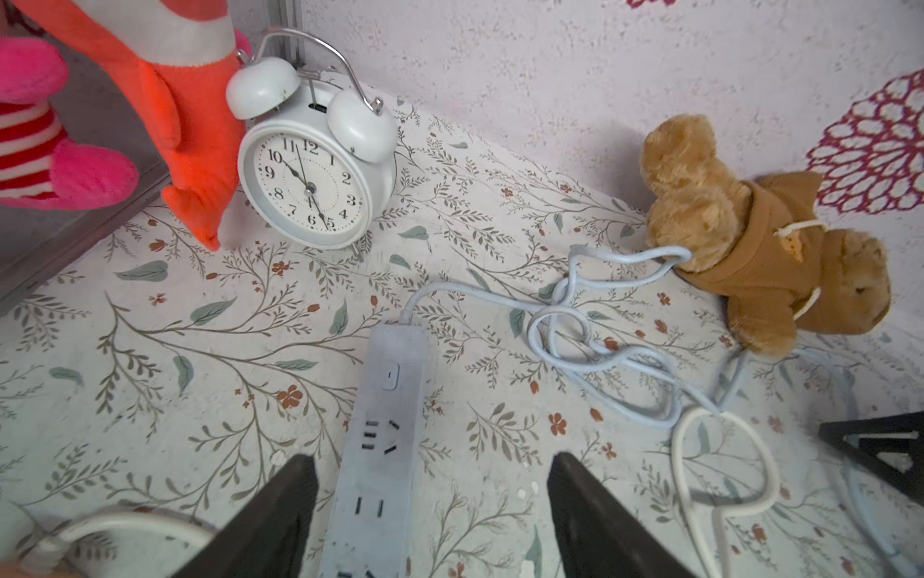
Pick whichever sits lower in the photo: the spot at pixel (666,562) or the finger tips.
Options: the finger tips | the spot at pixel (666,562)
the spot at pixel (666,562)
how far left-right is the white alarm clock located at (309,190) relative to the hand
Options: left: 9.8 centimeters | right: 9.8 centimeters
left: 9.8 centimeters
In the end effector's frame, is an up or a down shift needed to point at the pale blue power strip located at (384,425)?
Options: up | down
down
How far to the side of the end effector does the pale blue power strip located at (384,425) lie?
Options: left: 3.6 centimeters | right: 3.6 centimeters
left: 3.6 centimeters
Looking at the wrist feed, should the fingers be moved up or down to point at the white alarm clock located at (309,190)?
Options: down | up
up
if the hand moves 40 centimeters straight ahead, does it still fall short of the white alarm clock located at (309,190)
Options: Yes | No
No
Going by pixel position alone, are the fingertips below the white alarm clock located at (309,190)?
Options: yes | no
yes
